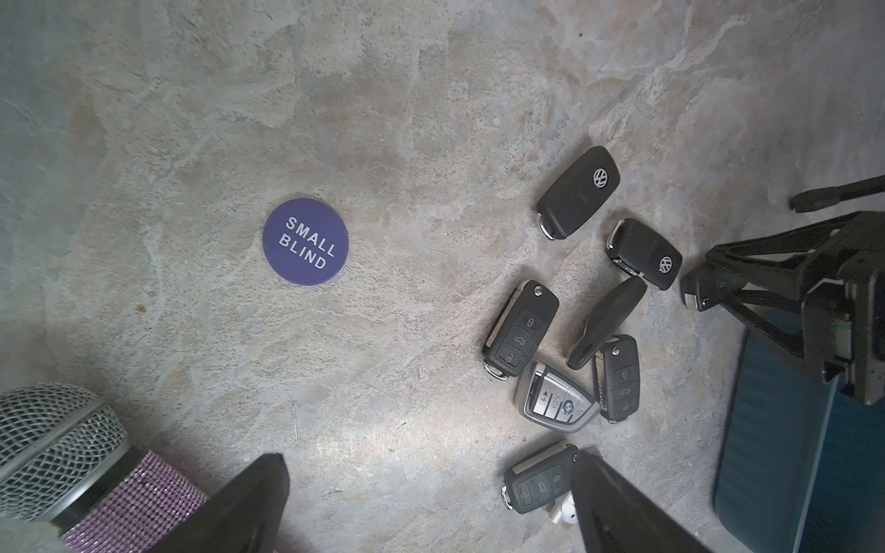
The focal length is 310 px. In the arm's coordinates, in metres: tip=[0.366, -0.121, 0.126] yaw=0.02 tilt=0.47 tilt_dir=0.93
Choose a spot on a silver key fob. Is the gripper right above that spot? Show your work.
Silver key fob: pixel (551, 400)
Going straight down, the gripper lands at: (380, 353)
Error right in the image ≈ 0.123 m
Error up in the image ≈ -0.041 m
Image right, in the arm's axes = (cos(yaw), sin(yaw)) = (cos(0.02), sin(0.02)) = (1.000, 0.020)
Image up, in the arm's axes = (-sin(yaw), cos(yaw)) = (-0.020, 1.000)
Move = error right × image right + error up × image up = 0.123 × (1.000, 0.020) + (-0.041) × (-0.020, 1.000) = (0.124, -0.039) m
New position = tip + move = (0.366, -0.121) + (0.124, -0.039) = (0.490, -0.160) m
Length of the move = √(0.124² + (-0.039)²) = 0.130 m
Lined up (within 0.02 m)? 0.130 ≥ 0.02, so no
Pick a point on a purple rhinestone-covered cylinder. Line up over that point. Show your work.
Purple rhinestone-covered cylinder: pixel (155, 498)
Going straight down, the gripper lands at: (380, 353)
Error right in the image ≈ -0.113 m
Error up in the image ≈ -0.050 m
Image right, in the arm's axes = (cos(yaw), sin(yaw)) = (cos(0.02), sin(0.02)) = (1.000, 0.020)
Image up, in the arm's axes = (-sin(yaw), cos(yaw)) = (-0.020, 1.000)
Move = error right × image right + error up × image up = -0.113 × (1.000, 0.020) + (-0.050) × (-0.020, 1.000) = (-0.112, -0.052) m
New position = tip + move = (0.366, -0.121) + (-0.112, -0.052) = (0.254, -0.173) m
Length of the move = √((-0.112)² + (-0.052)²) = 0.123 m
Already lined up (within 0.02 m)? 0.123 ≥ 0.02, so no
